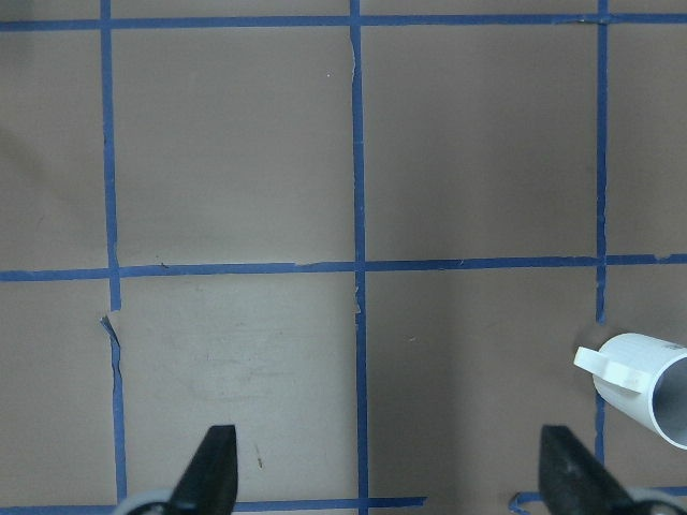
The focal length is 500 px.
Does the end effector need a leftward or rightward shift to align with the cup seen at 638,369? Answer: right
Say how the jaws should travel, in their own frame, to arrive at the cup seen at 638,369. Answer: 23.3 cm to the right, 6.3 cm down and 25.1 cm forward
